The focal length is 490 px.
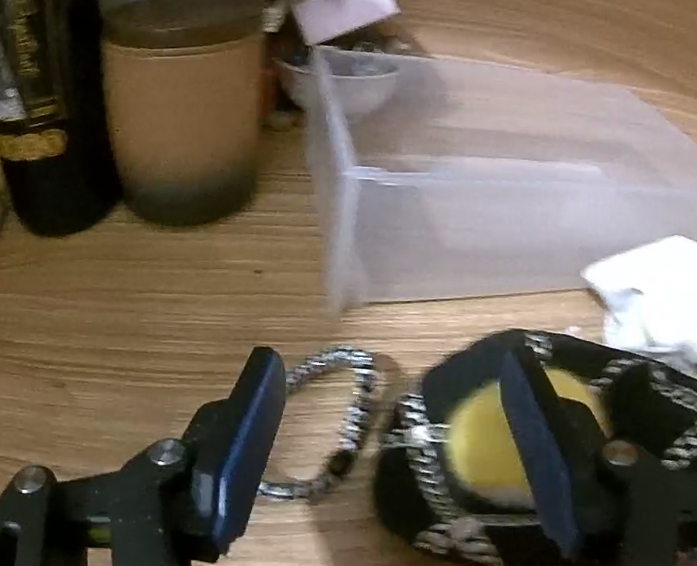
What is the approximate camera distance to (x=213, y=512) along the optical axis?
0.230ft

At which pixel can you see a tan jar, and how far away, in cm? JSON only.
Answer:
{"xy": [184, 111], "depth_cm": 21.3}

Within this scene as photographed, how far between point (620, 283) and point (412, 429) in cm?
12.5

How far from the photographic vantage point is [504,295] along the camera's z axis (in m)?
0.246

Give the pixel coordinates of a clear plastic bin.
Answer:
[522,191]

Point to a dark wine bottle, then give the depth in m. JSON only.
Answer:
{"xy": [37, 40], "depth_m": 0.169}

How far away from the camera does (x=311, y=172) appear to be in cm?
30.9

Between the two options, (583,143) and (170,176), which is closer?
(170,176)

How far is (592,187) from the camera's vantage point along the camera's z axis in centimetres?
19.6

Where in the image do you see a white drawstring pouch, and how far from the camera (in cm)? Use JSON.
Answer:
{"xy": [665, 302], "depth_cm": 18.8}

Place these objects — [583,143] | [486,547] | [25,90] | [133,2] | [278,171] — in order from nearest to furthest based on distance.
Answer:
[486,547]
[25,90]
[133,2]
[278,171]
[583,143]

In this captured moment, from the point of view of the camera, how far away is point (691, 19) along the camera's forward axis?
38.2 centimetres

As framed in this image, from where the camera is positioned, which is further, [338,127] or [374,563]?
[338,127]

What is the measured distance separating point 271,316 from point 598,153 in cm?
31.0

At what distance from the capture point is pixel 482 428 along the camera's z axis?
0.143 m

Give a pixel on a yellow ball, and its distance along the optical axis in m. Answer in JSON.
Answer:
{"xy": [482, 437], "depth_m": 0.142}

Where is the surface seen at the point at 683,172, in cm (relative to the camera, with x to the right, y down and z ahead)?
(23.2, -7.3, 27.6)

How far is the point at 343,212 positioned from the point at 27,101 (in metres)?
0.164

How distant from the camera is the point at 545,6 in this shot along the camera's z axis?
0.381 metres

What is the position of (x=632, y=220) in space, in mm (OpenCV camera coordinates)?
(144, -30, 217)

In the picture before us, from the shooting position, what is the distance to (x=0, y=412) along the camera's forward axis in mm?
162

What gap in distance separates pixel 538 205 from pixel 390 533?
146 mm
